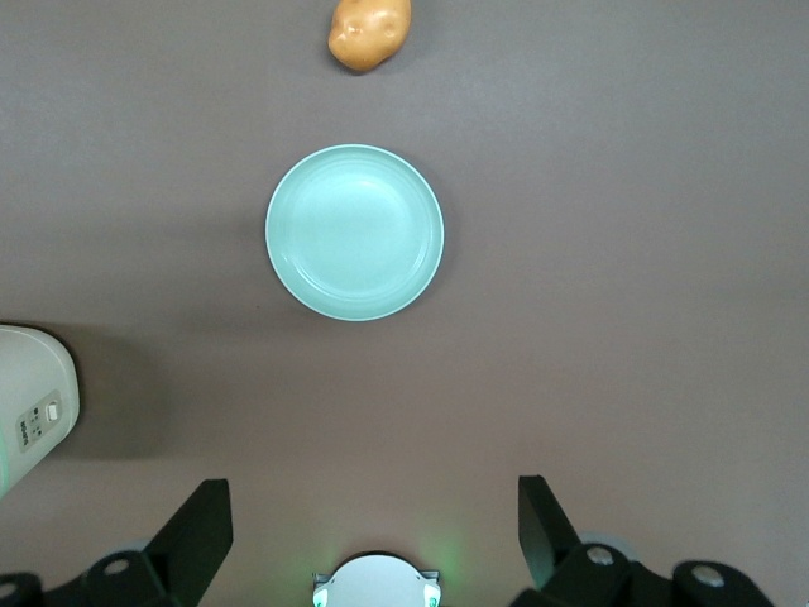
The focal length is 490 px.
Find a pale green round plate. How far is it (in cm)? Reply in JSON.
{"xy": [355, 224], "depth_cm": 55.5}
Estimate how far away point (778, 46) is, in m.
0.522
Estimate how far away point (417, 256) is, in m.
0.566
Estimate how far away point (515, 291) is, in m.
0.596
